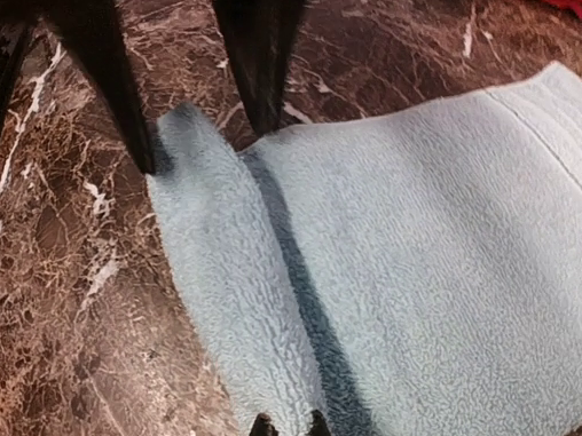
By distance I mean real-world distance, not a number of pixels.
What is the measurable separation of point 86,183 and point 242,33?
11.5 cm

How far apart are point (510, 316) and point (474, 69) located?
164 millimetres

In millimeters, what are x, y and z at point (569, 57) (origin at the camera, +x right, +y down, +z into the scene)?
(205, -120, 223)

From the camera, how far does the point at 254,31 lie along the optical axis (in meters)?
0.15

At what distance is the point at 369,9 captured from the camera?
265mm

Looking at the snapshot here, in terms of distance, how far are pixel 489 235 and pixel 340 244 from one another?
60 millimetres

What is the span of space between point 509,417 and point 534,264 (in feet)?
0.20

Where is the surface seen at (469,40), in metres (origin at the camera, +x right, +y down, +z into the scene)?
(0.123, -0.124, 0.235)

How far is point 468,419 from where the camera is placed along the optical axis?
0.341 ft

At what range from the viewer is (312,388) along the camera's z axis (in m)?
0.09

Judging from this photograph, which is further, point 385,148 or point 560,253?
point 385,148

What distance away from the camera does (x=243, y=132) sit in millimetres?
199

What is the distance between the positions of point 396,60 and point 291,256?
0.507ft

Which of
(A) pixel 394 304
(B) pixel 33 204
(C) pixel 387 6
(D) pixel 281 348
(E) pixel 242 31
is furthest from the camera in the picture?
(C) pixel 387 6

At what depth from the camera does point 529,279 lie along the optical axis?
12.8 cm

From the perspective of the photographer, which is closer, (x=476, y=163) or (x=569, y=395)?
(x=569, y=395)

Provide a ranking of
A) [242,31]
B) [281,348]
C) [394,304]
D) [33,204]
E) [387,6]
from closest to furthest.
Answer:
[281,348] → [394,304] → [242,31] → [33,204] → [387,6]

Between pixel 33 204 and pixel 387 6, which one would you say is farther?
pixel 387 6

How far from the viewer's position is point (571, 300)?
0.12 metres

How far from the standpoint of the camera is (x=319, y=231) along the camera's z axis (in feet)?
0.48

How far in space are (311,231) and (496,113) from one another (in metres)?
0.12

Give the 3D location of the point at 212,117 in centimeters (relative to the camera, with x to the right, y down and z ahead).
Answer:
(-4.3, -5.6, 20.9)

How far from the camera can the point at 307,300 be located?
13.2 centimetres
